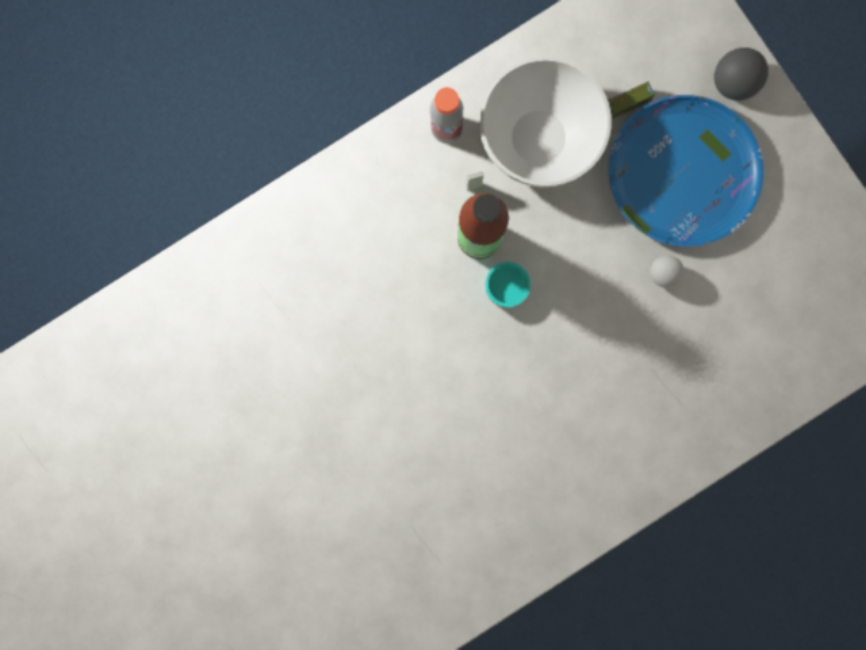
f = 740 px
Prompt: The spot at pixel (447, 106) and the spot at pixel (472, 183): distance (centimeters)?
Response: 11.3

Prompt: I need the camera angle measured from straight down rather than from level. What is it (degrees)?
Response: 4

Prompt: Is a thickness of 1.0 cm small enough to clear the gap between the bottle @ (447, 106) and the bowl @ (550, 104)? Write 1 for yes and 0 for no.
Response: 1

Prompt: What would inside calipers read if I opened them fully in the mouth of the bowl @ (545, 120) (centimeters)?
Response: 15.7

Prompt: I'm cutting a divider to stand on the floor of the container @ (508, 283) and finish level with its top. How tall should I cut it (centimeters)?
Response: 2.1

